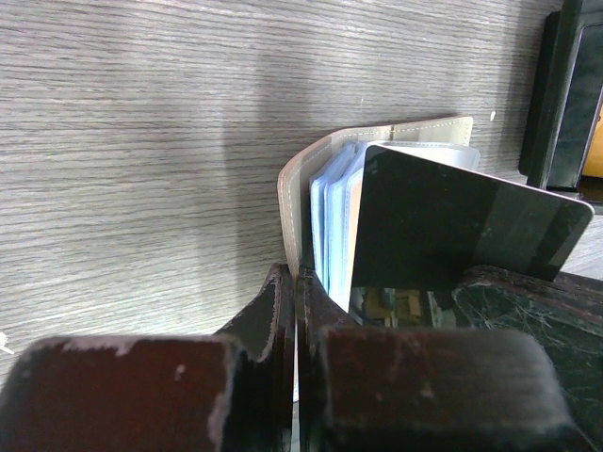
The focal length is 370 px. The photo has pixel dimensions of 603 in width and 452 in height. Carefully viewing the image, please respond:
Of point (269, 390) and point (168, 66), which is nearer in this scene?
point (269, 390)

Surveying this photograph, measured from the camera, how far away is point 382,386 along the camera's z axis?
0.031 metres

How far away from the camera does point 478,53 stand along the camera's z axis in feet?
0.664

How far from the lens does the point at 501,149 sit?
0.246 meters

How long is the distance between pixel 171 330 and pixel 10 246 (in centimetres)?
7.6

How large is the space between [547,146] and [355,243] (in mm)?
164

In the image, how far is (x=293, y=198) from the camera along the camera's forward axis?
0.410ft

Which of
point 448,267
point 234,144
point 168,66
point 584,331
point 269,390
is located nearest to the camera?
point 269,390

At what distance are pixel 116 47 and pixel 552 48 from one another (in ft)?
0.736

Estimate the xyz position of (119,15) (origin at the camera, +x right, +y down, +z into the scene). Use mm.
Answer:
(-61, -71, 122)

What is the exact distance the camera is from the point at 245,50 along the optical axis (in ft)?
0.475

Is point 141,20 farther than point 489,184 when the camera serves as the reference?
Yes

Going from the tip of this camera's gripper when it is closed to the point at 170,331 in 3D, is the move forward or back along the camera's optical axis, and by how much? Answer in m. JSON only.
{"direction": "forward", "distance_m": 0.030}

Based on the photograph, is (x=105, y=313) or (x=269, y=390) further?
(x=105, y=313)

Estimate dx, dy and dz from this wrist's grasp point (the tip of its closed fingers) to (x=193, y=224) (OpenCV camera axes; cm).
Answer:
(-4.5, -2.0, 1.4)

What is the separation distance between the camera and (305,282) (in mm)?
121

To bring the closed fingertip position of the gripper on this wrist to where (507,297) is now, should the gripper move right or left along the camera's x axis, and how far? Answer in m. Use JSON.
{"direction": "right", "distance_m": 0.054}

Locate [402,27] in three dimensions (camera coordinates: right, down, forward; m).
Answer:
(0.047, -0.095, 0.174)

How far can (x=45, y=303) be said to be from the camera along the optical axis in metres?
0.147

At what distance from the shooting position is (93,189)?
0.455 ft

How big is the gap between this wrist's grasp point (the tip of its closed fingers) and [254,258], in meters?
0.042

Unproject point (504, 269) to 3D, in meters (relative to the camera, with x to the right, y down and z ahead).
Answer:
(0.053, 0.011, 0.097)

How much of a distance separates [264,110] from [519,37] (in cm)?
16.4

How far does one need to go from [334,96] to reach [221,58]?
0.178 ft

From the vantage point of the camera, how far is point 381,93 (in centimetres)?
18.3

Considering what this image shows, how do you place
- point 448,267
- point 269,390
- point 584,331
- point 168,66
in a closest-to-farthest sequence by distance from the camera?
point 269,390 < point 584,331 < point 448,267 < point 168,66

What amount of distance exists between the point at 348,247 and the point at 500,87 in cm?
16.6
